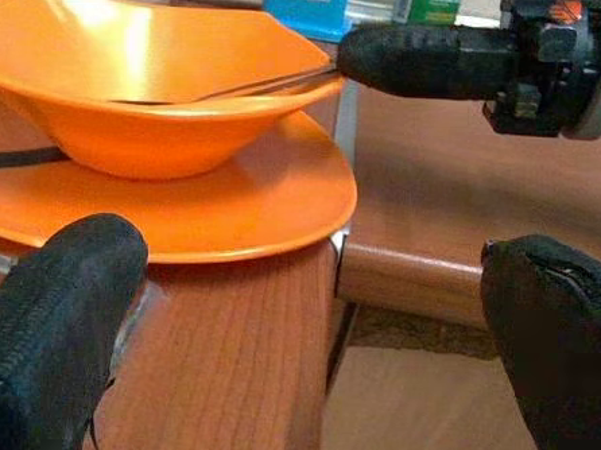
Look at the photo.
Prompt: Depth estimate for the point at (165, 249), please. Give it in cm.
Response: I'd estimate 20.2 cm.

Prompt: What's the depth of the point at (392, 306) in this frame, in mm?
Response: Looks like 273 mm.

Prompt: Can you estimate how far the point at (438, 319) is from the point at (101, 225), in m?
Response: I'd say 0.219 m.

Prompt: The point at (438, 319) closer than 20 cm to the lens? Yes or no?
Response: no

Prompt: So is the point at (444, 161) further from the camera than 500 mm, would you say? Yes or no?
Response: no

